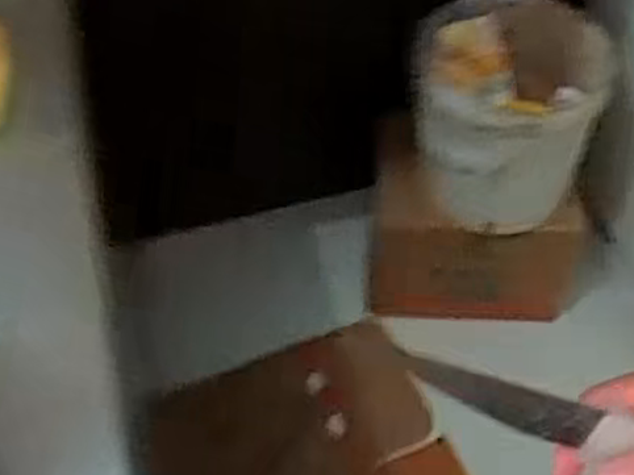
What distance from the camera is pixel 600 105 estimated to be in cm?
117.8

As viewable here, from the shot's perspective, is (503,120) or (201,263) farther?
(201,263)

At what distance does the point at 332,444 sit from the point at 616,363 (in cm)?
50.0

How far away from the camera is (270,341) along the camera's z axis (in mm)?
1667

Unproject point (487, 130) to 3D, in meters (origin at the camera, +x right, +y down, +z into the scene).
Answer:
(0.215, -0.135, 1.139)

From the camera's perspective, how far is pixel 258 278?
165.2cm

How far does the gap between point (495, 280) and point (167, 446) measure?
0.553 metres

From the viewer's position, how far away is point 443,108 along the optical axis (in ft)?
3.745

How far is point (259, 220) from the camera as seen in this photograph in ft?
5.337

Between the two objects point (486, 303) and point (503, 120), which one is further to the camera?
point (486, 303)

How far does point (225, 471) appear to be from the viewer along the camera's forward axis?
137.5 cm

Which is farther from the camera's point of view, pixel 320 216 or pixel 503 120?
pixel 320 216

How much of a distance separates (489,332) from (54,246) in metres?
0.906

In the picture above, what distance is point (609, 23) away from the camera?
1.257m

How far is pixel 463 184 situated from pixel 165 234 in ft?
1.862

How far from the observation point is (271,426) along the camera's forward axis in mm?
1421

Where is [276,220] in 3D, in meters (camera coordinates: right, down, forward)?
(-0.070, -0.033, 1.627)

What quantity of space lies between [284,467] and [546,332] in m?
0.476

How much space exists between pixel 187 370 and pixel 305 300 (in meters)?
0.241

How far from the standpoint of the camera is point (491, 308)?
60.33 inches

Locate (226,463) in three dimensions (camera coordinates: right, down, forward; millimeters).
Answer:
(-130, 324, 1381)
